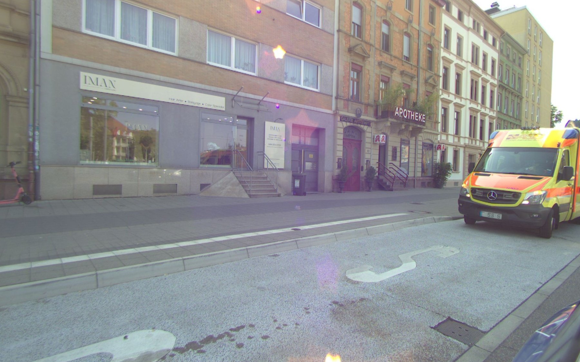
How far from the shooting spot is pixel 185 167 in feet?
42.7

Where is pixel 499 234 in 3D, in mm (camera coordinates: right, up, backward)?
(4738, -1176, -7270)

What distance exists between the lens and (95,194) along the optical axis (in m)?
11.0

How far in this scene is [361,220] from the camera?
752cm

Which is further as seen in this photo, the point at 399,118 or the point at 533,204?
the point at 399,118

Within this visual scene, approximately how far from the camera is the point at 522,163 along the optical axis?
923 centimetres

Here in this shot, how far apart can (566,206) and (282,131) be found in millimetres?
11322

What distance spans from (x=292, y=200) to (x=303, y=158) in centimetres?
597

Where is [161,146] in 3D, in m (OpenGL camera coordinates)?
(-5.00, 1.30, -12.42)

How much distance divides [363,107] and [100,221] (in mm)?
16467

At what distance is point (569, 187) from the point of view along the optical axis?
794 centimetres

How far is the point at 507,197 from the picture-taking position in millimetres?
7510

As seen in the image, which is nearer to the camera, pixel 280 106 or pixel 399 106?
pixel 280 106

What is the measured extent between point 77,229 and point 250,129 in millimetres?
9887

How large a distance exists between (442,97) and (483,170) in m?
21.2

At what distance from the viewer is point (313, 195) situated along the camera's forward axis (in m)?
15.6

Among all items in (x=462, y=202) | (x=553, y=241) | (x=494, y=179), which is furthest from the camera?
(x=462, y=202)

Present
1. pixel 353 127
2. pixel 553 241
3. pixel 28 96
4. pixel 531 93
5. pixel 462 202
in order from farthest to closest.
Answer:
1. pixel 531 93
2. pixel 353 127
3. pixel 28 96
4. pixel 462 202
5. pixel 553 241

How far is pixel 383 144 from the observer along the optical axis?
22.6m

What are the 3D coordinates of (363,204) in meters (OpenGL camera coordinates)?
(2.75, -0.86, -11.92)

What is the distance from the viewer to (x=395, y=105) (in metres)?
20.6

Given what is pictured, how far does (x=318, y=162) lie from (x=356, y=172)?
121 inches

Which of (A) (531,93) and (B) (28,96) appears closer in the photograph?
(B) (28,96)
